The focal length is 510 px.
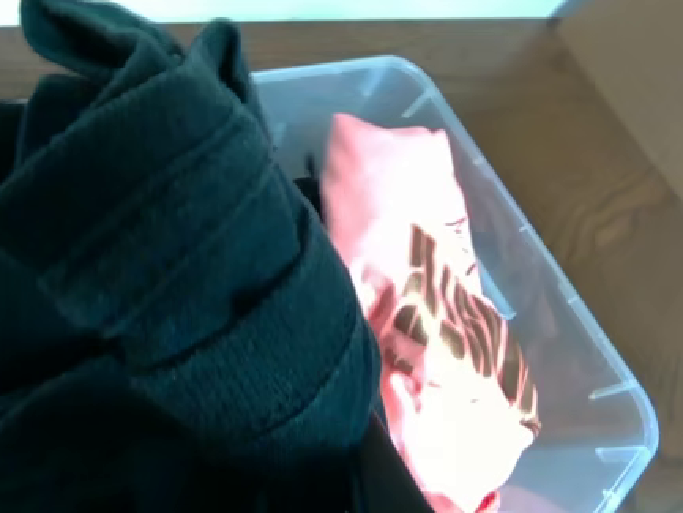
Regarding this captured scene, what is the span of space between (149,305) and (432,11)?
0.702 meters

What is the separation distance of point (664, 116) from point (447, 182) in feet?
2.075

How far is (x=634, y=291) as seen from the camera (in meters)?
0.618

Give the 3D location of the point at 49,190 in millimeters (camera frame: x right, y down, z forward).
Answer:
(-40, -9, 66)

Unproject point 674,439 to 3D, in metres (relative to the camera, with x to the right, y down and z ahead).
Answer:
(0.323, 0.179, 0.529)

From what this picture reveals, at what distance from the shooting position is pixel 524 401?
0.275m

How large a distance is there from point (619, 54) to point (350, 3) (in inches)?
18.19

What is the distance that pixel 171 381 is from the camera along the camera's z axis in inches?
2.82

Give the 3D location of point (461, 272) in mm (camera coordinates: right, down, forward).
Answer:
(64, 8, 284)

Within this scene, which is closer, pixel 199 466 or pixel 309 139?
pixel 199 466

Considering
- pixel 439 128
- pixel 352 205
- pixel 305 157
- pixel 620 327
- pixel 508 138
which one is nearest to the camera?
pixel 352 205

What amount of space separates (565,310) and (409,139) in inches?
5.45

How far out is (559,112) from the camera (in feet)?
2.423

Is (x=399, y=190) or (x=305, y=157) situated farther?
(x=305, y=157)

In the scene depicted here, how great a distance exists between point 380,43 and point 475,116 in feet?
0.465

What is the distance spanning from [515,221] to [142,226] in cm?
28.5

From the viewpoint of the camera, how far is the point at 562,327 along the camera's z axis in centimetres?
32.3

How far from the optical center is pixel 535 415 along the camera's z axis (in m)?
0.279

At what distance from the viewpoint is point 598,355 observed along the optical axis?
0.314m

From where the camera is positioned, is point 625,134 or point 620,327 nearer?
point 620,327

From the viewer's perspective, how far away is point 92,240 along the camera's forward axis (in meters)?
0.068

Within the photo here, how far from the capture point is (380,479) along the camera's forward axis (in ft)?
0.218

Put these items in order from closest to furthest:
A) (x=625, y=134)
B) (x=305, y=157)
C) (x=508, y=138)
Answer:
(x=305, y=157), (x=508, y=138), (x=625, y=134)
